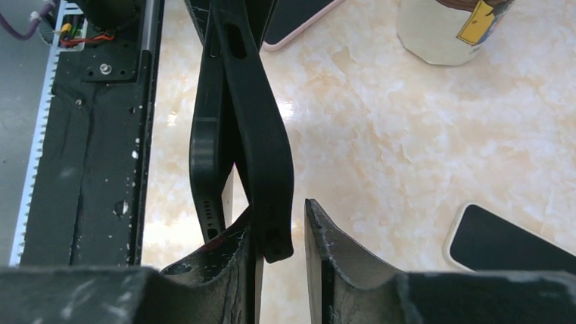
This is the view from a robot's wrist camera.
Prompt: Along the approach direction, how far is the phone at column 491, row 244 past the fingertips? Tell me briefly.
Response: 8 centimeters more.

Prompt: Measure how far the white container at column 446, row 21 is from the gripper's fingertips. Tell me briefly.
Response: That's about 32 centimeters.

Prompt: Tell me whether the phone at column 491, row 244 sits left of the fingers. (yes/no)
Response: No.

